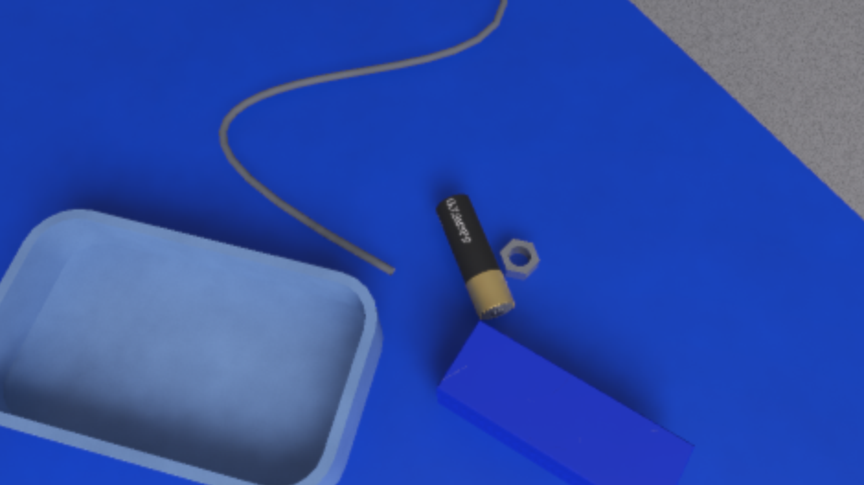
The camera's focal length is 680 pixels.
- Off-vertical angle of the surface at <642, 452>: 90°
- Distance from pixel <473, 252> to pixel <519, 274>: 3.0 cm
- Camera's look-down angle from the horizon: 65°
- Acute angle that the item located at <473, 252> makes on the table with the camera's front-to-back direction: 17°
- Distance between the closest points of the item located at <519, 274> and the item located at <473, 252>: 0.4 cm
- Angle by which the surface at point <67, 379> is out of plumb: 90°
